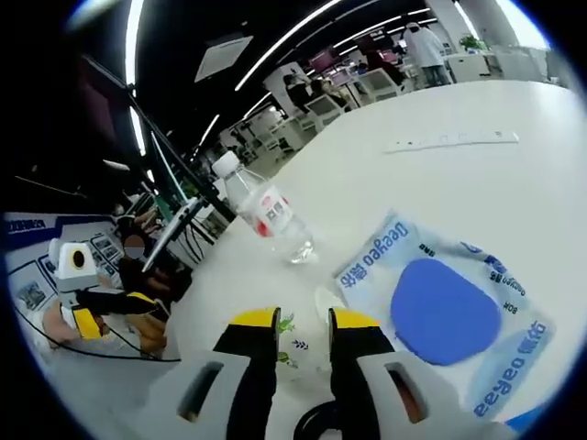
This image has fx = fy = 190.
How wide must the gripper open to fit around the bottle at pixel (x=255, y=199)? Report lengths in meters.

0.054 meters.

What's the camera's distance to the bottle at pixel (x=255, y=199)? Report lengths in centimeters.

21.8 centimeters.

